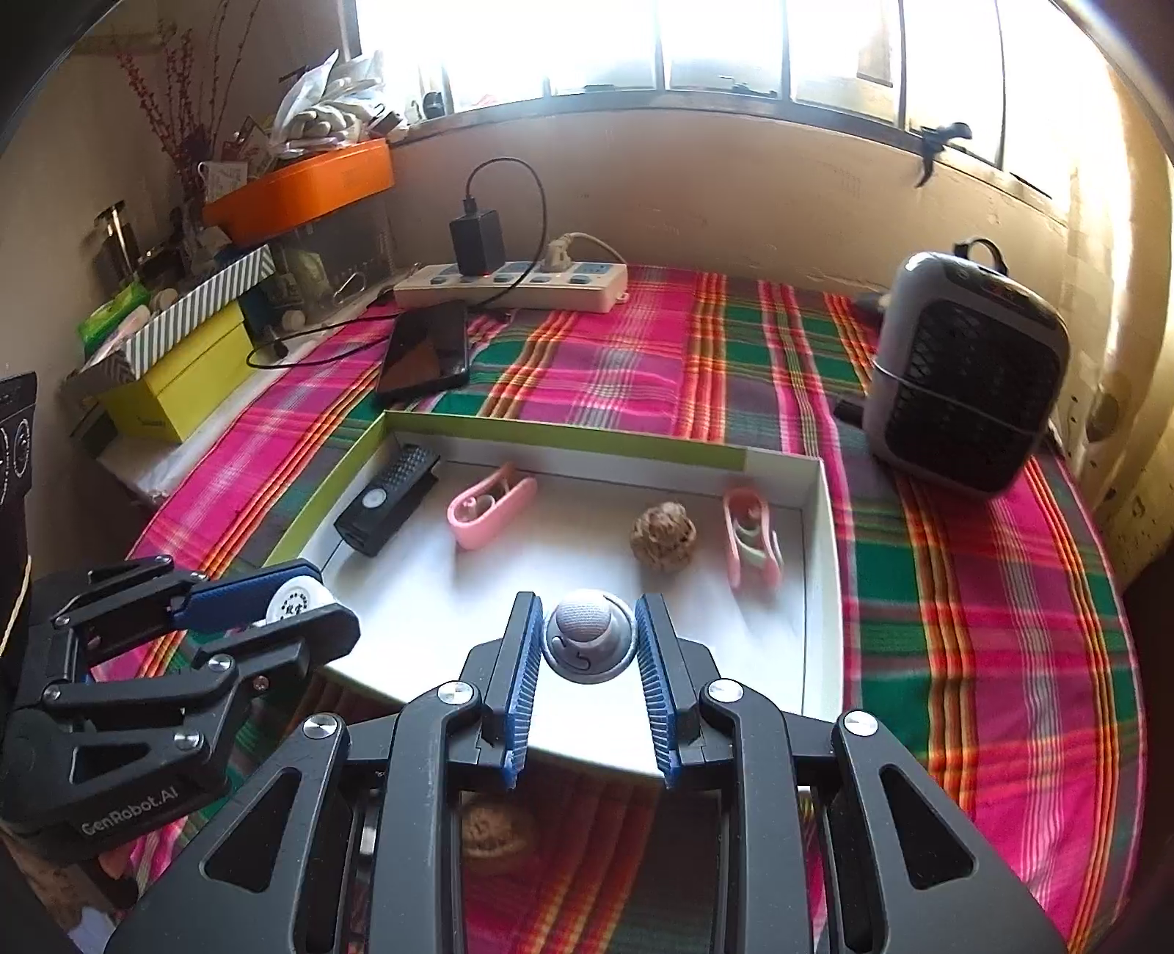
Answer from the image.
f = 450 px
Question: Is it false that the walnut at x=662, y=534 is closer to the camera than the power strip at x=588, y=286?
A: yes
B: no
Answer: B

Question: A horizontal scan of the image sees the black phone at x=425, y=359 before the walnut at x=662, y=534. At which edge, left or right, does the scan finish?
A: left
B: right
Answer: B

Question: If a person has spotted the black phone at x=425, y=359, is looking leftward in the picture the right advice for finding the walnut at x=662, y=534?
A: no
B: yes
Answer: A

